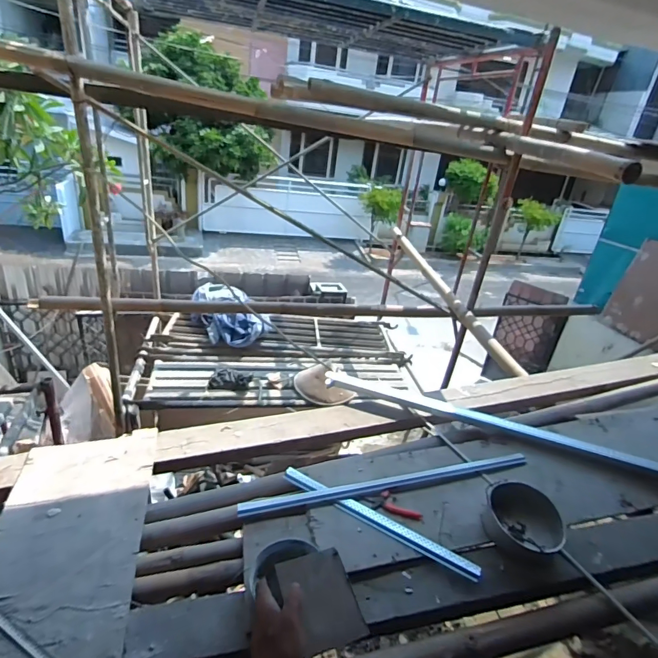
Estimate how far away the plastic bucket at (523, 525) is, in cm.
105.6
